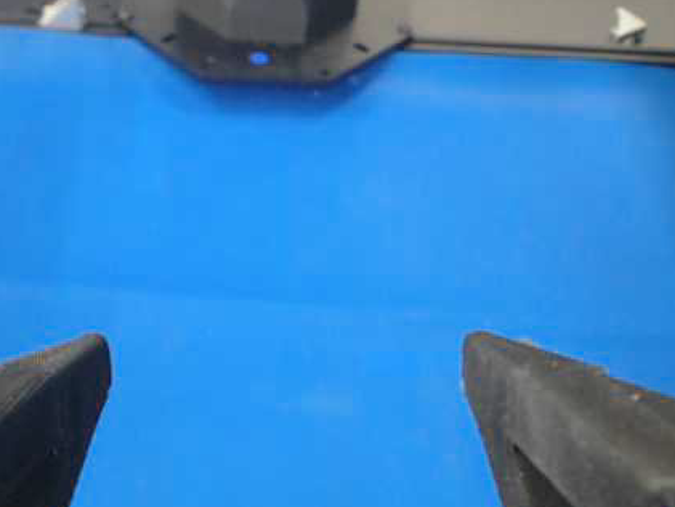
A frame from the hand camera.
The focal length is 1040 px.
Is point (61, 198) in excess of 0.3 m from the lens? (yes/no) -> yes
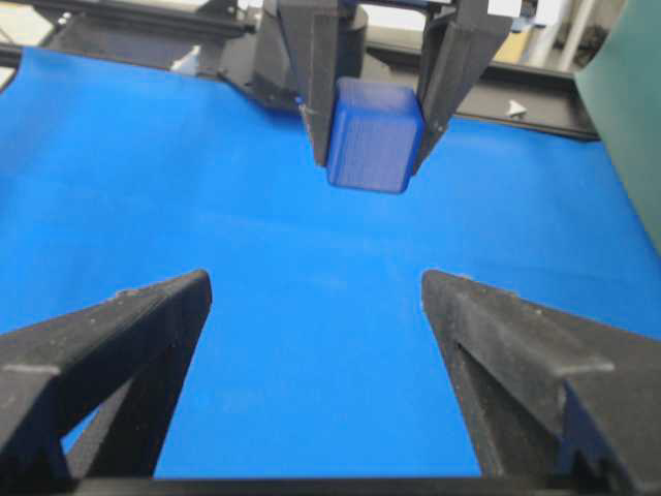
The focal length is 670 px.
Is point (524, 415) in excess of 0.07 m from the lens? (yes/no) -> yes
